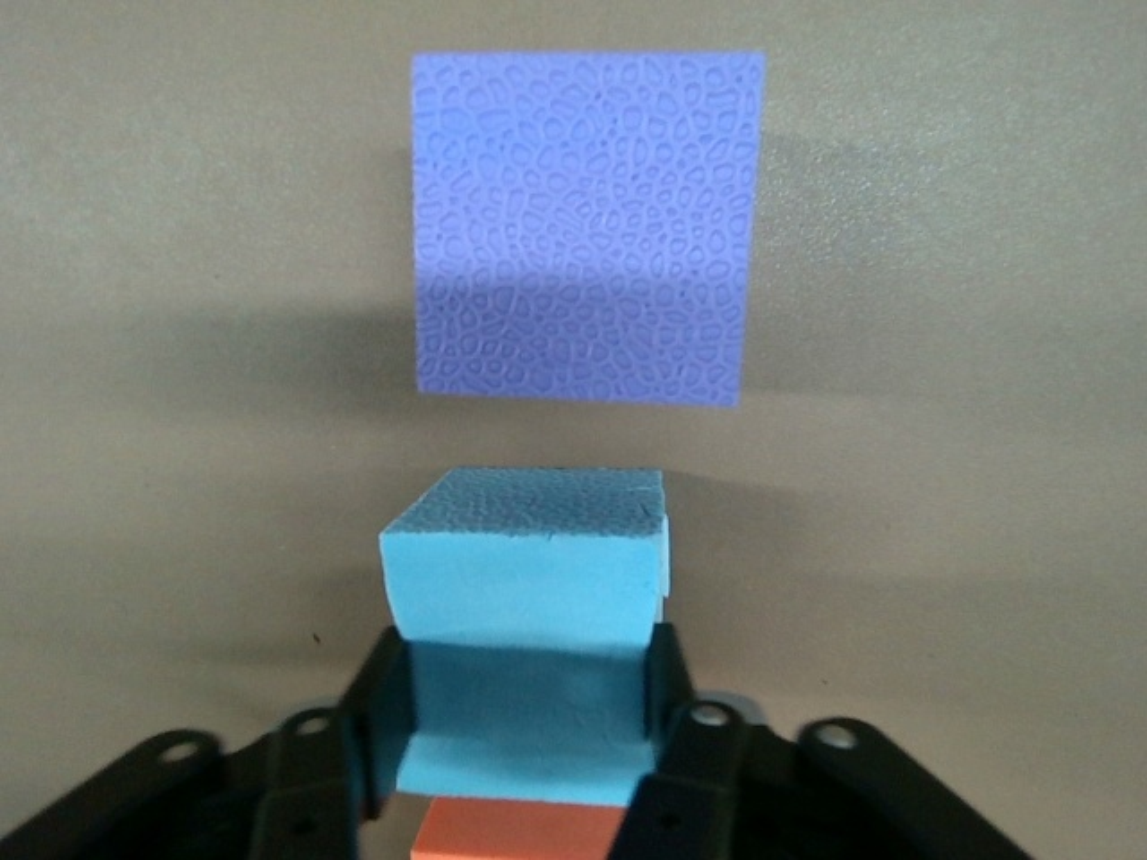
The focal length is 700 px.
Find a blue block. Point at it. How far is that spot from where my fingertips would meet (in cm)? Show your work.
Where the fingertips would meet: pixel (532, 685), depth ≈ 16.4 cm
Blue block: pixel (508, 556), depth ≈ 14.4 cm
Forward = object depth - fingertip depth = 14.4 - 16.4 = -2.0 cm
Right of the fingertips ≈ -0.4 cm
Down from the fingertips ≈ -3.4 cm
Total distance = sqrt(forward^2 + right^2 + down^2) = sqrt((-2.0)^2 + (-0.4)^2 + (-3.4)^2) = 4.0 cm
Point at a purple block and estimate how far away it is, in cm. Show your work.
Pixel: (586, 180)
Edge pixels: (588, 54), (588, 398)
Apparent size = 398 - 54 = 344 px
Real size ≈ 5.6 cm
Depth = focal length * real size / apparent size = 700 * 5.6 / 344 = 11.4 cm
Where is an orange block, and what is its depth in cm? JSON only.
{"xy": [463, 828], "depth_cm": 16.4}
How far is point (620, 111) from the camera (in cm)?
11.3
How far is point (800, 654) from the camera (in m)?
0.19
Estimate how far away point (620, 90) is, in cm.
11.2
